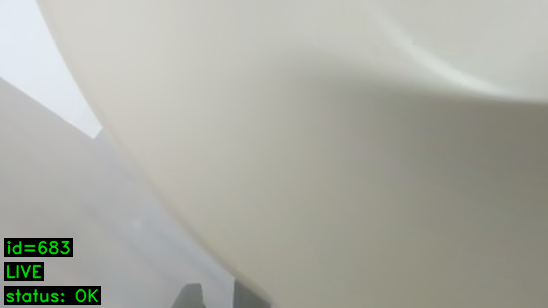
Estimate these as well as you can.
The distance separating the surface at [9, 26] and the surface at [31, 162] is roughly 1.6 inches.
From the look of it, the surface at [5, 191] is 5.8 inches from the camera.
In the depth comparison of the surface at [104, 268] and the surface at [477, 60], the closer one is the surface at [477, 60].
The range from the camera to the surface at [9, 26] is 5.1 inches.
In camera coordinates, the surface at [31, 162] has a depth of 5.7 inches.
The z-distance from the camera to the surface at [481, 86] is 5.2 inches.
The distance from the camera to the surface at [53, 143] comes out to 5.6 inches.
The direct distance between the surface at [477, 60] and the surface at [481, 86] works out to 0.3 inches.
